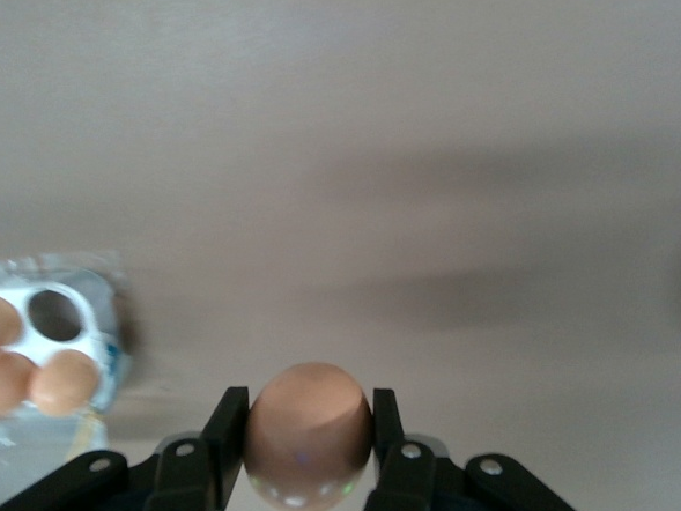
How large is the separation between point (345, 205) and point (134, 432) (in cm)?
26.1

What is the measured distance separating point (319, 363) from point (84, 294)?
0.21 meters

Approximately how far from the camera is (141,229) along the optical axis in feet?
1.02

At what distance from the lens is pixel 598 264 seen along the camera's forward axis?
307mm

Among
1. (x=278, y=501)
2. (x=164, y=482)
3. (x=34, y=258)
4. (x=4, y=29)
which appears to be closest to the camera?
(x=164, y=482)

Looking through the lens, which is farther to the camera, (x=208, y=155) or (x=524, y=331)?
(x=524, y=331)

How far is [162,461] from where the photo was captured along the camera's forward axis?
4.42 inches

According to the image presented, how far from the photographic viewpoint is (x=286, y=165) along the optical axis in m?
0.29

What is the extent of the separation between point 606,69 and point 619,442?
0.28 metres

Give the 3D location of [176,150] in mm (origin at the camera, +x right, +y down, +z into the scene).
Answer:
(-107, -69, 291)

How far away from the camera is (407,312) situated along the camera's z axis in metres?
0.33

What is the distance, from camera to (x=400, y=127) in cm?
28.1

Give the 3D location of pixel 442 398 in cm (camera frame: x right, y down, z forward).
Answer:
(7.9, 11.1, 34.9)

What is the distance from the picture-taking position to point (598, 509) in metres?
0.38

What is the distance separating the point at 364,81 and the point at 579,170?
5.89 inches

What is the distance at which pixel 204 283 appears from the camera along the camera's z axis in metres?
0.32

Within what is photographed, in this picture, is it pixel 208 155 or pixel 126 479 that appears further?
pixel 208 155

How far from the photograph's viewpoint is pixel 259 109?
11.05 inches

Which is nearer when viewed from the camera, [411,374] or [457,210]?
[457,210]

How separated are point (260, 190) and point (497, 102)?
0.16 meters

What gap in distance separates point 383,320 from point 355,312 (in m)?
0.02

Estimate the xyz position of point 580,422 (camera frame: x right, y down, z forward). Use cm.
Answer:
(19.0, 13.2, 35.2)

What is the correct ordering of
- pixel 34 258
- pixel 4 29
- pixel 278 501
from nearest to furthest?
pixel 278 501, pixel 4 29, pixel 34 258
